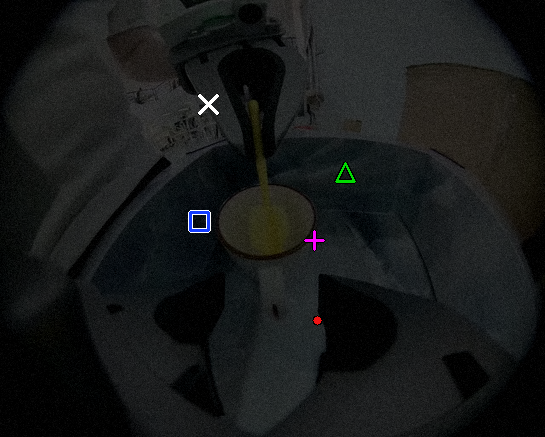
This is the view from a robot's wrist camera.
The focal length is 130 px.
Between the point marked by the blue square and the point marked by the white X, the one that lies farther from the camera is the point marked by the blue square.
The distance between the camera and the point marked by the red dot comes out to 11.3 centimeters.
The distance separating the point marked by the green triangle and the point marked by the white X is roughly 18.5 centimeters.
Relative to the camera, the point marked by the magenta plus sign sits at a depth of 18.9 centimeters.
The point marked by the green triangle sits 17.0 centimeters from the camera.
